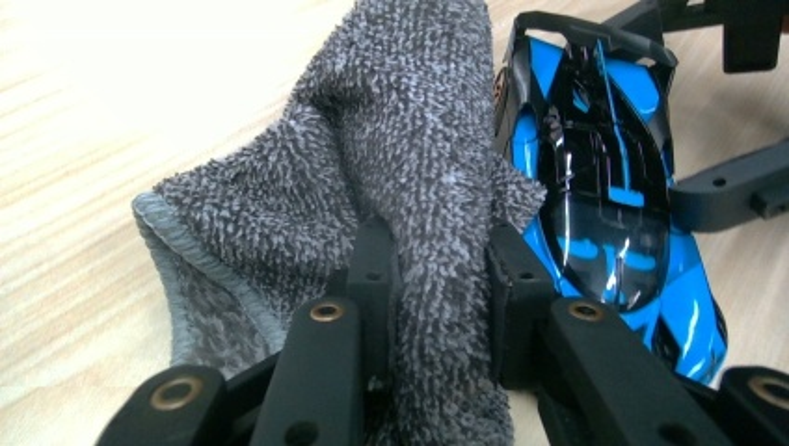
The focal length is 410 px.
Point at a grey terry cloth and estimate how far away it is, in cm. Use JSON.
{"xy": [373, 147], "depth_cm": 9.5}
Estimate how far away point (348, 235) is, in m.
0.102
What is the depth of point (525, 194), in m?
0.106
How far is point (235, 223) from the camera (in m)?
0.096
